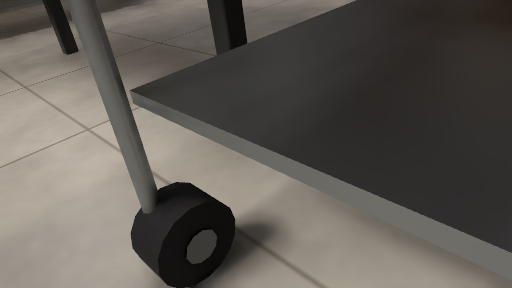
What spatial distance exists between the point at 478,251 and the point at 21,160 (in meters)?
0.841

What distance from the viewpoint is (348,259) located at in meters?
0.453

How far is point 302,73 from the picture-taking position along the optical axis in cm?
35.7

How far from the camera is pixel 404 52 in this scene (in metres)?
0.372

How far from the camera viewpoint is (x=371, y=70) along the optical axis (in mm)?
343

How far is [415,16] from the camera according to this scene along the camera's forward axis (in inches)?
18.89

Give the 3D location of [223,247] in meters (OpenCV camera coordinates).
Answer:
(-0.040, 0.128, 0.459)

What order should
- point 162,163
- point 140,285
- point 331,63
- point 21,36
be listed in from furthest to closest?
point 21,36 → point 162,163 → point 140,285 → point 331,63

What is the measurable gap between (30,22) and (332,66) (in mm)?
2463

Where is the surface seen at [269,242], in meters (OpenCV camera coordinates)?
(0.018, 0.131, 0.493)

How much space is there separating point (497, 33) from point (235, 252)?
15.41 inches

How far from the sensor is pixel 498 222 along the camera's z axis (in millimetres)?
170

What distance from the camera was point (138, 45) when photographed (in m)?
1.463

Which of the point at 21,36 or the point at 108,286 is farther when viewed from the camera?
the point at 21,36

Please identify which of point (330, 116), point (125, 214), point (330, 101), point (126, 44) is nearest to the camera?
point (330, 116)

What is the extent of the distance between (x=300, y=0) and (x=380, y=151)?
5.781 feet

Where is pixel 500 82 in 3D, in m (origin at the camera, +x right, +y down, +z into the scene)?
(0.191, -0.048, 0.290)

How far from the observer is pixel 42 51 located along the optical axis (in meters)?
1.571

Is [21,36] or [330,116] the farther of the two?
[21,36]

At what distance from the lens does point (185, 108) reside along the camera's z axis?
0.320 m

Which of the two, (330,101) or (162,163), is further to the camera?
(162,163)

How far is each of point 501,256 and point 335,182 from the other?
0.085 metres
